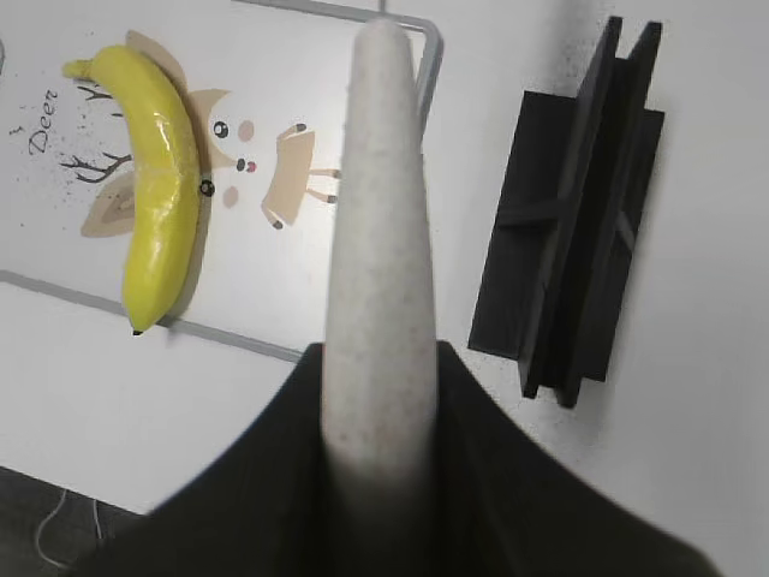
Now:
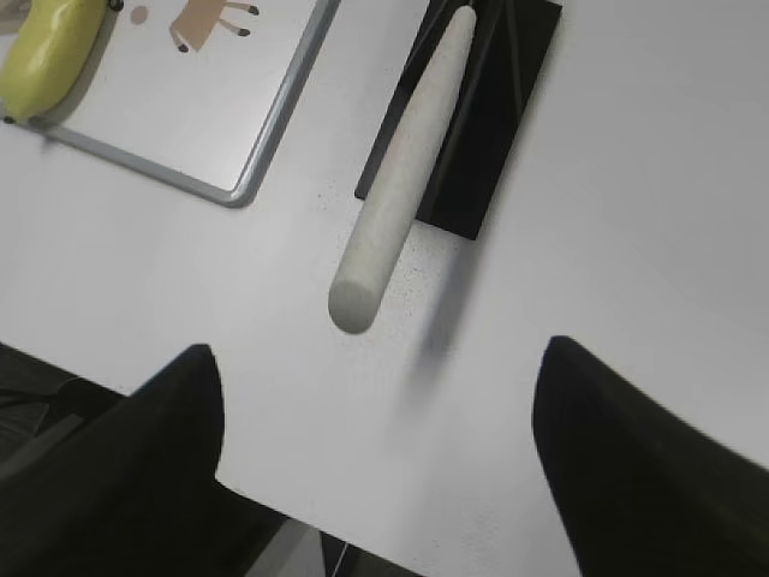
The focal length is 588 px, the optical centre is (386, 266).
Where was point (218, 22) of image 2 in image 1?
[306, 192]
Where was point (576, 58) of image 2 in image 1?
[690, 166]
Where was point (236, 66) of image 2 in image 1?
[329, 236]
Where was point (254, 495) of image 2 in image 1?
out of view
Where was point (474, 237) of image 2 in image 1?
[603, 379]
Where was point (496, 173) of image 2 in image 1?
[617, 310]
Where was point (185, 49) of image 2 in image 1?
[280, 226]
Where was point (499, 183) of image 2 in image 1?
[620, 318]
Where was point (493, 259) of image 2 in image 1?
[626, 400]
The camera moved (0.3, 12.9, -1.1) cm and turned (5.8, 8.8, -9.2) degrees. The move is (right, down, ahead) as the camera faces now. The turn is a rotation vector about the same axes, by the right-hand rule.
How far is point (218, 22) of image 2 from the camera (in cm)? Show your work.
Same point in image 1: (306, 192)
Lens distortion: small
With the camera's turn undone = (306, 192) rotated by (-5.8, -8.8, 9.2) degrees = (221, 231)
Shift in y = 231 - 22 = 209 px
Pixels from centre = 231 - 266 = -35 px
Depth = (focal length * move down - pixels from centre * move ahead) / shift = (588 * 12.9 - (-35) * (-1.1)) / 209 = (7585.2 - 38.5) / 209 = 7546.7 / 209 = 36.1 cm
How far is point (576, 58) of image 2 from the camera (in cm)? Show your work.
Same point in image 1: (690, 166)
Lens distortion: small
With the camera's turn undone = (690, 166) rotated by (-5.8, -8.8, 9.2) degrees = (588, 270)
Shift in y = 270 - 58 = 212 px
Pixels from centre = 270 - 266 = 4 px
Depth = (focal length * move down - pixels from centre * move ahead) / shift = (588 * 12.9 - 4 * (-1.1)) / 212 = (7585.2 - (-4.4)) / 212 = 7589.6 / 212 = 35.8 cm
